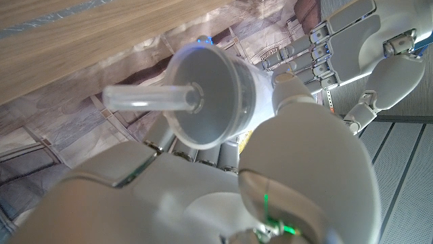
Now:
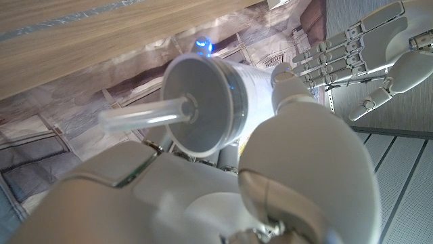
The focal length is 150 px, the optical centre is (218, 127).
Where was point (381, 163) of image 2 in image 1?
[380, 149]
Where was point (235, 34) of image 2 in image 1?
[227, 29]
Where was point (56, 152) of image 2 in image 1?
[46, 164]
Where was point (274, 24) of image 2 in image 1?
[267, 15]
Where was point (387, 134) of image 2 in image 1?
[385, 121]
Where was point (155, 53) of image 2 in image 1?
[144, 54]
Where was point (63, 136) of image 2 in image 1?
[52, 147]
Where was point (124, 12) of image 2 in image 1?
[104, 11]
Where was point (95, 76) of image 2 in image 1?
[82, 82]
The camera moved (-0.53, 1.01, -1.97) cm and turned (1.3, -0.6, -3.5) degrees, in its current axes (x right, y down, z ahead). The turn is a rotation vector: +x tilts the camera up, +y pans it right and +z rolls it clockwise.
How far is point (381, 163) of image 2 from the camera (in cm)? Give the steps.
In image 1: (380, 149)
Lens distortion: small
Without the rotation = (380, 149) rotated by (-1.3, 0.6, 3.5) degrees = (382, 163)
Shift in x = 382 - 381 = 1 px, too small to triangulate
Depth by eye ≈ 147.2 cm
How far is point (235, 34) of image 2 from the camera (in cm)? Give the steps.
In image 1: (227, 29)
Lens distortion: small, but non-square pixels can throw off triangulation
Depth by eye ≈ 72.4 cm
